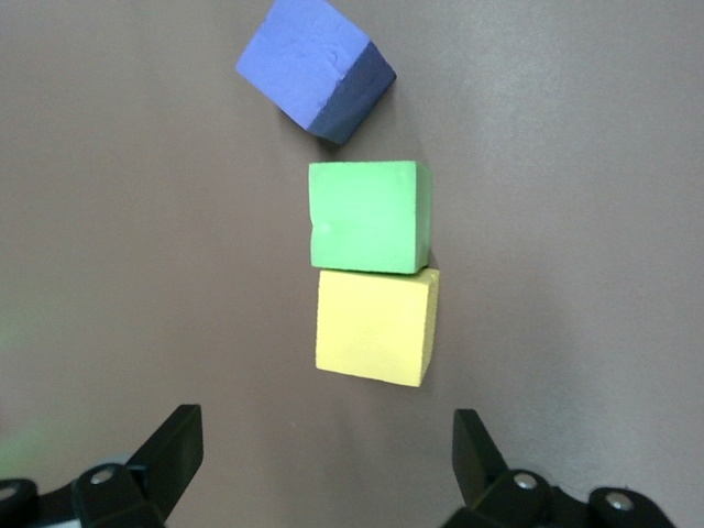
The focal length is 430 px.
Report the horizontal and vertical correction that brings the gripper in line with the green cube near x=370, y=206.
A. 2 centimetres right, 9 centimetres up
B. 2 centimetres right, 9 centimetres down
A
Under 40 centimetres from my fingertips to the blue cube near x=309, y=59?
A. Yes
B. No
A
How much approach distance remains between the fingertips and the green cube near x=370, y=206?
A. 7 centimetres
B. 33 centimetres
C. 4 centimetres
D. 16 centimetres
A
Based on the wrist camera, what up or down move of the end effector aligns it with the small matte yellow cube near x=375, y=316?
A. 3 centimetres up
B. 3 centimetres down
A
Give the lateral move that would center the gripper on the small matte yellow cube near x=375, y=316.
A. 2 centimetres left
B. 2 centimetres right
B
Project the fingertip-to-small matte yellow cube near x=375, y=316 vector onto the approach axis: how long is it?
A. 4 centimetres
B. 2 centimetres
C. 8 centimetres
D. 17 centimetres
C
